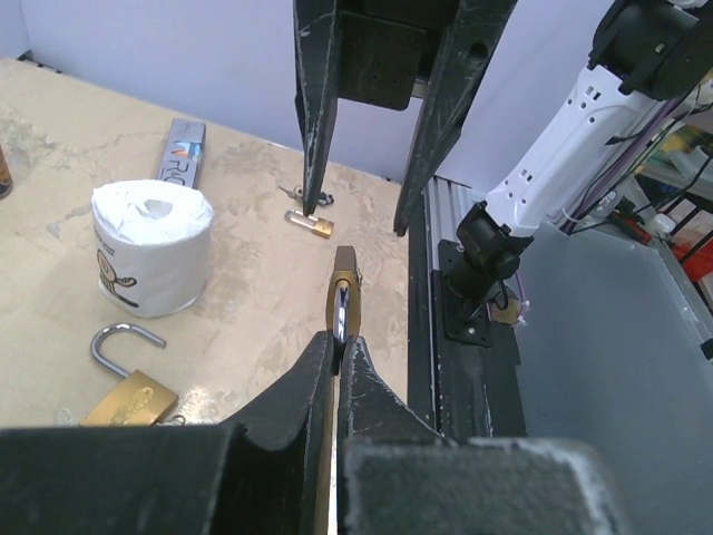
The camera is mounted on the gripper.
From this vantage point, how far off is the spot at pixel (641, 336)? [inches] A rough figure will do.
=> 28
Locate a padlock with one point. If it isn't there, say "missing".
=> (343, 292)
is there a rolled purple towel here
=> nope
